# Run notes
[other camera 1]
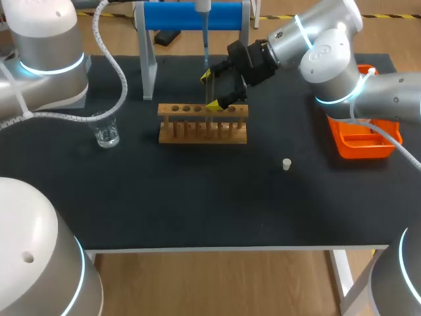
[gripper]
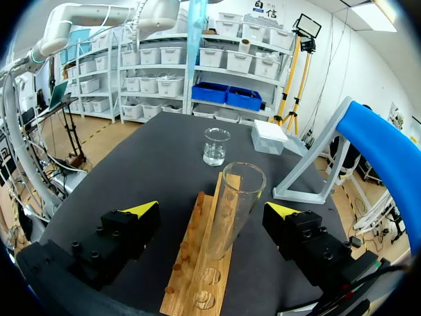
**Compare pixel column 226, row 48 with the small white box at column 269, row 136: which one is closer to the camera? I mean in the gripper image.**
the small white box at column 269, row 136

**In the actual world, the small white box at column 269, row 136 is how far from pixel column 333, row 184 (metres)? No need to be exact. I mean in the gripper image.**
approx. 2.0 m

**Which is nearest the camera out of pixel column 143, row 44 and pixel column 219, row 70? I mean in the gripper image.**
pixel column 219, row 70

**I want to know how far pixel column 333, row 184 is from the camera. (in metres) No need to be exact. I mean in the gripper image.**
approx. 1.5 m

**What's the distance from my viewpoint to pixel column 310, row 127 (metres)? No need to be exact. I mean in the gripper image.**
approx. 2.1 m

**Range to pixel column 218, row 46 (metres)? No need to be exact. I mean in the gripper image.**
approx. 1.6 m

